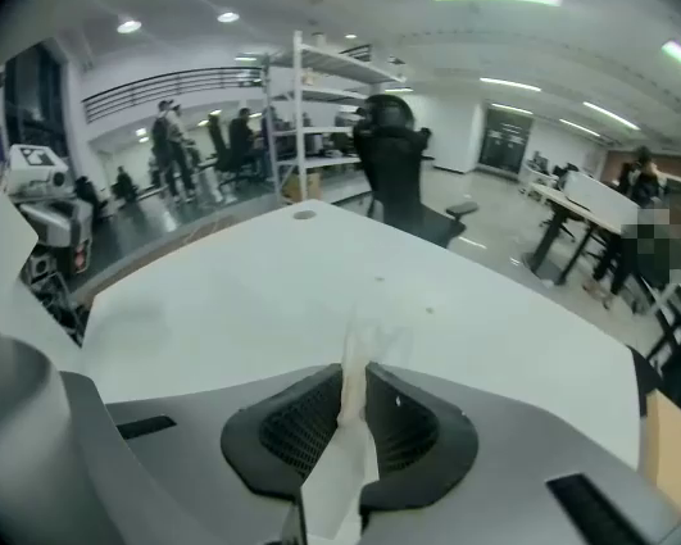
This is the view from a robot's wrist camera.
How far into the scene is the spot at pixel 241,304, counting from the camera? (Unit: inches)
9.3 inches
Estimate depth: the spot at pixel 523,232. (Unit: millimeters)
2019 millimeters
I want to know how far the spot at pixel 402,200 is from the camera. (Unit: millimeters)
835 millimeters
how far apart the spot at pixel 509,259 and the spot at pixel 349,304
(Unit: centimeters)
218.7 centimeters
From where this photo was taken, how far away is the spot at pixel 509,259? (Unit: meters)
1.577 meters
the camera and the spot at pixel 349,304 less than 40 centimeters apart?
yes
